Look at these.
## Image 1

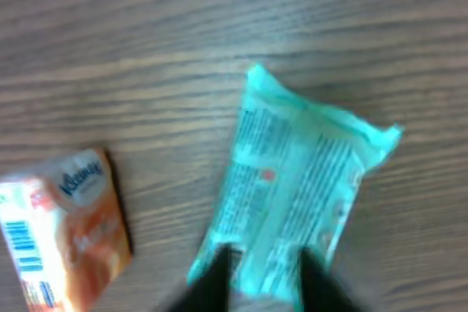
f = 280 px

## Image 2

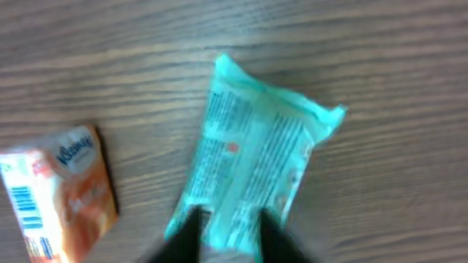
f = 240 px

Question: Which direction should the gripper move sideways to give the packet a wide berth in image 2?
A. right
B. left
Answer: A

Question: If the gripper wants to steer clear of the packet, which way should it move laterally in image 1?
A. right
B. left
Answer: A

